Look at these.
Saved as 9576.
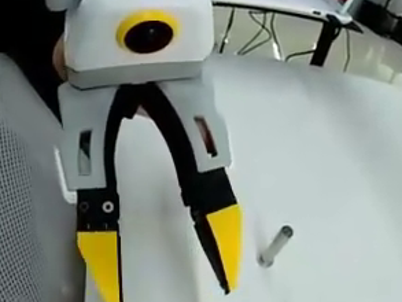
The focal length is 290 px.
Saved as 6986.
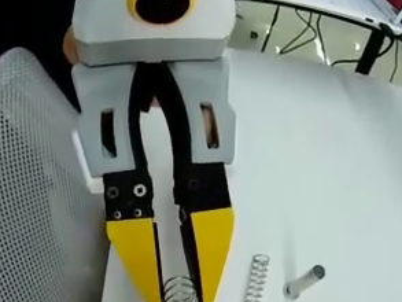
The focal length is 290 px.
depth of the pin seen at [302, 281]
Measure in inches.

8.1 inches

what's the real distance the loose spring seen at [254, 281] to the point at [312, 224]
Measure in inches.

3.7 inches

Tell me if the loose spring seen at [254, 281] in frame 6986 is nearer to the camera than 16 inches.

Yes

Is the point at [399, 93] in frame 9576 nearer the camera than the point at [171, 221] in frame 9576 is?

No

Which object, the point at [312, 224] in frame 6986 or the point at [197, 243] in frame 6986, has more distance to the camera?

The point at [312, 224] in frame 6986

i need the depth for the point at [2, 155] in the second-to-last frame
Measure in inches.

7.9 inches

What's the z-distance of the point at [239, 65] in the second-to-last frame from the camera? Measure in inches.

21.1 inches

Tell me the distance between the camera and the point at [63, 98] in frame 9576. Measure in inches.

5.9 inches

